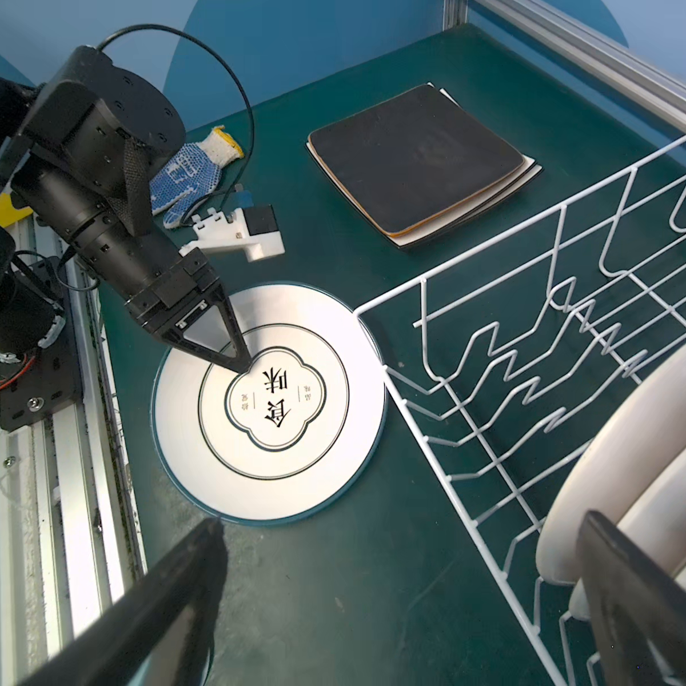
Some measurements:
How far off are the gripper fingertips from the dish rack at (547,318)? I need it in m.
0.343
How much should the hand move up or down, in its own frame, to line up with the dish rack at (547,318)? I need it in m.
down 0.093
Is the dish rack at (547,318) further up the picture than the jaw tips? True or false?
true
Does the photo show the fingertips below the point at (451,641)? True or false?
false
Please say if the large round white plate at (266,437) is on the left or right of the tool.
left
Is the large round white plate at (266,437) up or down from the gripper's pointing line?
down
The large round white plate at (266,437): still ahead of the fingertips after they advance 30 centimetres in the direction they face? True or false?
false
